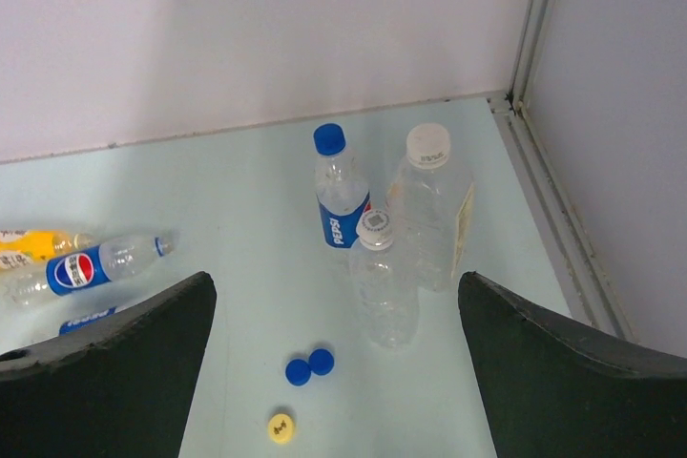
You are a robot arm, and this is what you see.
Q1. To swap the small blue cap seen at (320, 362) and the white cap seen at (426, 140), which way should someone at the camera slide the small blue cap seen at (320, 362), right or left? Answer in JSON.
A1. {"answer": "right"}

Q2. If a sheet slid horizontally across the camera's lens and covered the small blue cap seen at (320, 362) before the white cap seen at (426, 140), which side did it come in from, right or left? Answer in JSON.
A2. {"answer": "left"}

